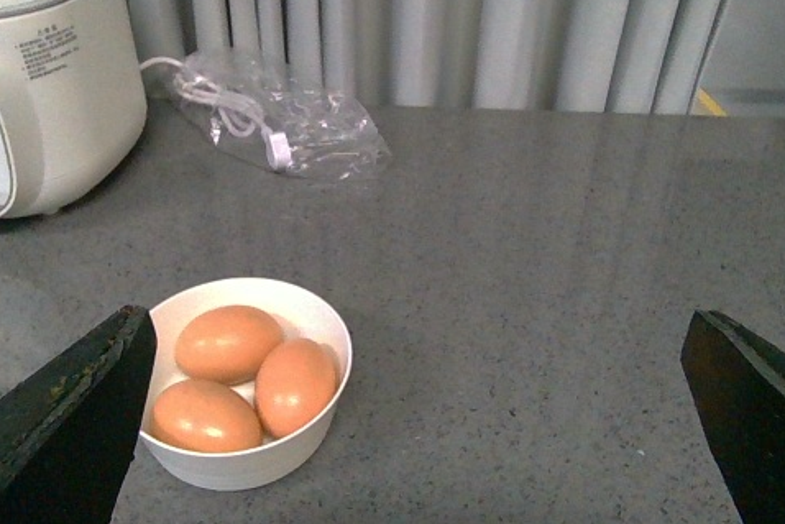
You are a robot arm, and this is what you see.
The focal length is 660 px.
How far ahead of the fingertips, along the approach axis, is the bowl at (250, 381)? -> About 0.177 metres, forward only.
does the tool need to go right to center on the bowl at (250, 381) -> no
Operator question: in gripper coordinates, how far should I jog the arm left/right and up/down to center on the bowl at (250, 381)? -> It's 0.065 metres to the left and 0.203 metres down in the gripper's frame.
